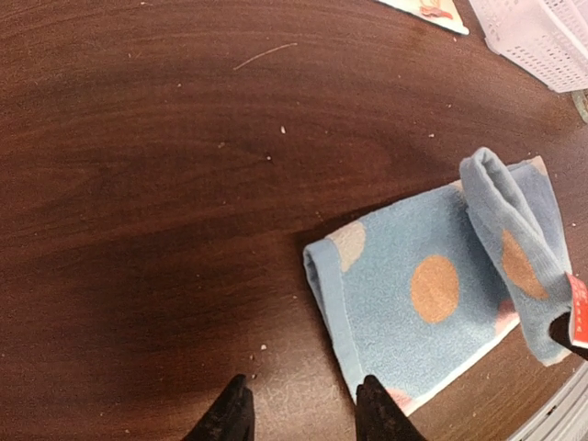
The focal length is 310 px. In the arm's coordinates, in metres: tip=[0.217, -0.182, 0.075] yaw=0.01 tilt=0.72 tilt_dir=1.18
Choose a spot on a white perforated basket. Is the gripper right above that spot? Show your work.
White perforated basket: pixel (544, 45)
Spot straight below the gripper: (265, 355)
Gap right in the image ≈ 0.294 m
Gap up in the image ≈ 0.295 m
Image right, in the arm's axes = (cos(yaw), sin(yaw)) = (cos(0.01), sin(0.01)) = (1.000, 0.010)
Image up, in the arm's axes = (-sin(yaw), cos(yaw)) = (-0.010, 1.000)
Move = gap right · image right + gap up · image up = 0.294 · (1.000, 0.010) + 0.295 · (-0.010, 1.000) = (0.291, 0.298) m
New position = tip + move = (0.217, -0.182) + (0.291, 0.298) = (0.508, 0.116) m
Distance to move = √(0.291² + 0.298²) = 0.417 m
Lined up (within 0.02 m)? 0.417 ≥ 0.02, so no
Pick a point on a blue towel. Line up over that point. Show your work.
Blue towel: pixel (421, 284)
Spot straight below the gripper: (265, 355)
Gap right in the image ≈ 0.099 m
Gap up in the image ≈ 0.038 m
Image right, in the arm's axes = (cos(yaw), sin(yaw)) = (cos(0.01), sin(0.01)) = (1.000, 0.010)
Image up, in the arm's axes = (-sin(yaw), cos(yaw)) = (-0.010, 1.000)
Move = gap right · image right + gap up · image up = 0.099 · (1.000, 0.010) + 0.038 · (-0.010, 1.000) = (0.099, 0.039) m
New position = tip + move = (0.217, -0.182) + (0.099, 0.039) = (0.316, -0.143) m
Distance to move = √(0.099² + 0.039²) = 0.106 m
Lined up before the move (within 0.02 m)? 0.106 ≥ 0.02, so no
